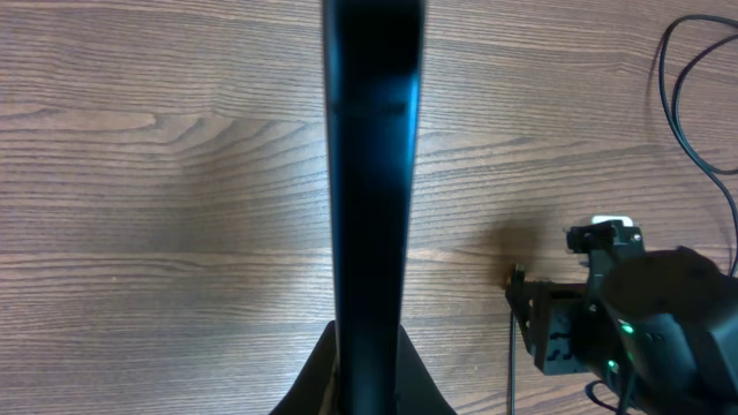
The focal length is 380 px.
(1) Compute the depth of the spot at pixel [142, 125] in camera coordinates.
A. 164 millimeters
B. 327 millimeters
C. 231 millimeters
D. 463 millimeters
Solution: B
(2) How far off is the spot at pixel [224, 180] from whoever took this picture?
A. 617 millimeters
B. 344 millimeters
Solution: B
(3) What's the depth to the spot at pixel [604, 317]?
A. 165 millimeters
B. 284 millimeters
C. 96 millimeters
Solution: B
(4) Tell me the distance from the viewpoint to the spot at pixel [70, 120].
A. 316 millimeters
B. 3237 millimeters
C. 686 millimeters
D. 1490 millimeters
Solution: A
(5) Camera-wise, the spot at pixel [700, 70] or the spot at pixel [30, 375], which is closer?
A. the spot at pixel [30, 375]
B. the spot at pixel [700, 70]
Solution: A
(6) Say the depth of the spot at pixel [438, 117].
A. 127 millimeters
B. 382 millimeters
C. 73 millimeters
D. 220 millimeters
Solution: B
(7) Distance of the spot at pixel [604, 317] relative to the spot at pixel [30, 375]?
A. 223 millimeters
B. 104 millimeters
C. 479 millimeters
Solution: C
